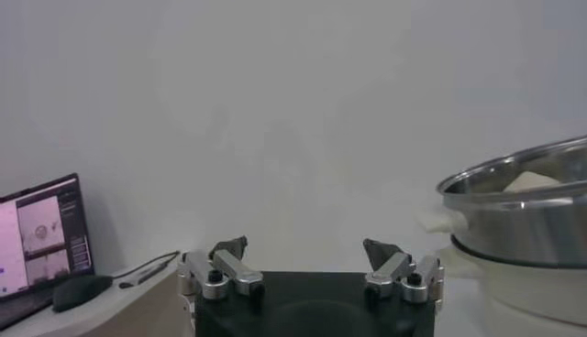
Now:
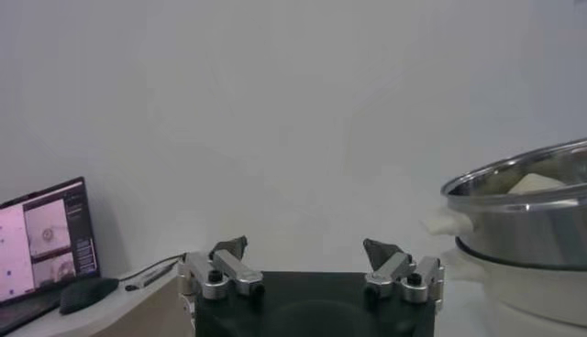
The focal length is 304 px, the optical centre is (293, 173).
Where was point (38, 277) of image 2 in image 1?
[31, 274]
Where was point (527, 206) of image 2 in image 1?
[522, 204]
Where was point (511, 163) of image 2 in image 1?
[506, 161]
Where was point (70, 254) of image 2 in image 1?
[64, 251]
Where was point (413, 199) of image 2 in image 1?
[409, 196]
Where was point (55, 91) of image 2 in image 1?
[48, 86]
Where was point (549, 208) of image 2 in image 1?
[544, 206]
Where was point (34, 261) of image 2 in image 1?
[27, 258]
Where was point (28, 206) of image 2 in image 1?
[22, 203]
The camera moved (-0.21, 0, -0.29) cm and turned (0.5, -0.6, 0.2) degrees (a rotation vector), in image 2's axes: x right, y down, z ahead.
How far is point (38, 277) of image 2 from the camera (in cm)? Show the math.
Same point in image 1: (31, 274)
Lens distortion: small
Corrected for the turn = (31, 274) rotated by (-0.5, 0.6, -0.2) degrees = (36, 277)
Disparity in x = 36 − 38 = -2 px, too small to triangulate
Depth by eye ≈ 72.0 cm
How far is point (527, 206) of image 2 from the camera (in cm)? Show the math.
Same point in image 1: (522, 204)
Lens distortion: small
Corrected for the turn = (522, 204) rotated by (-0.5, 0.6, -0.2) degrees = (527, 206)
Disparity in x = 527 − 527 = 0 px, too small to triangulate
Depth by eye ≈ 27.2 cm
